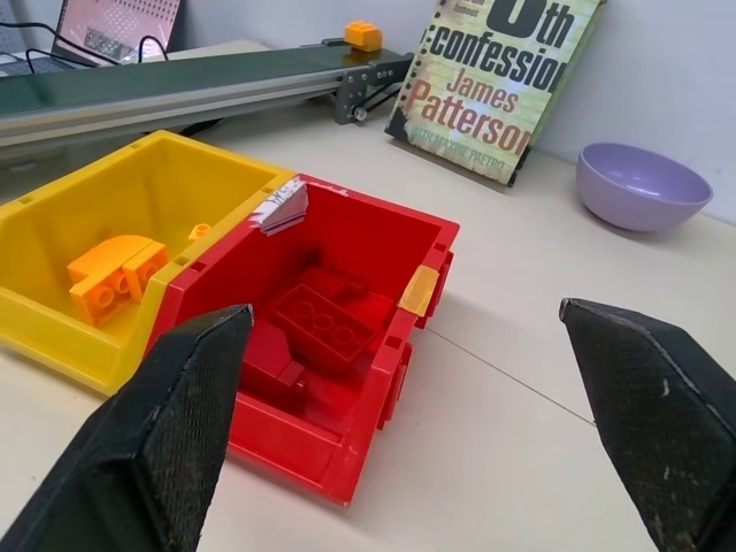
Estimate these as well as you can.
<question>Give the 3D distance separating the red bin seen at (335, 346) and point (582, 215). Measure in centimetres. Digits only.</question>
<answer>36.4</answer>
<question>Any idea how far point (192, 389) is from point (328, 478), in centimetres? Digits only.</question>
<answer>15.1</answer>
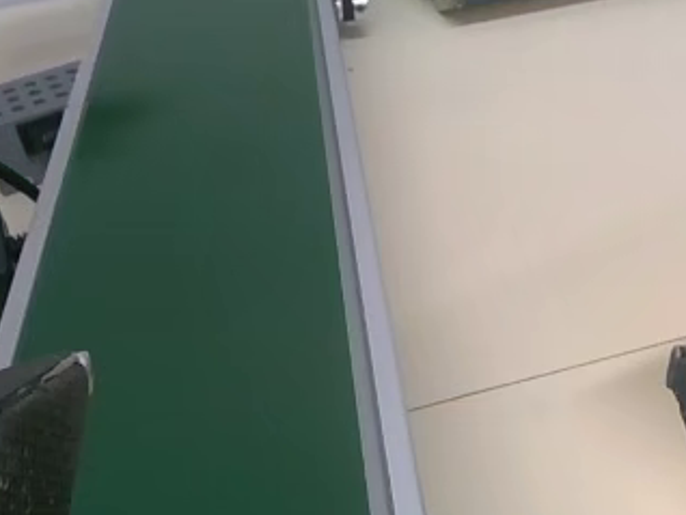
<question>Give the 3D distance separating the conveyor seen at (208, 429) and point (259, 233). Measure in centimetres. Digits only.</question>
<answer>6.9</answer>
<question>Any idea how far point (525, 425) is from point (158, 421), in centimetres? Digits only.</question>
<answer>12.5</answer>
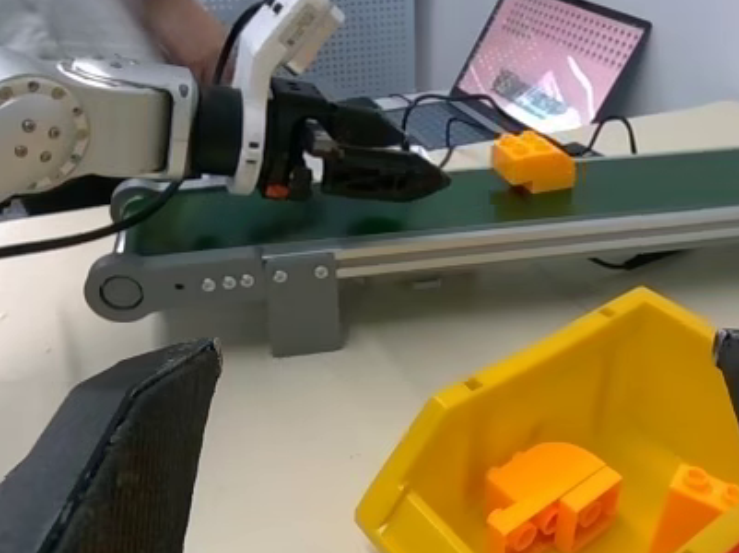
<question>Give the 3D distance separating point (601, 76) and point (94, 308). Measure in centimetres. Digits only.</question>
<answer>80.5</answer>
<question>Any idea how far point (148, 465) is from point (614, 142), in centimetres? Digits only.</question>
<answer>71.6</answer>
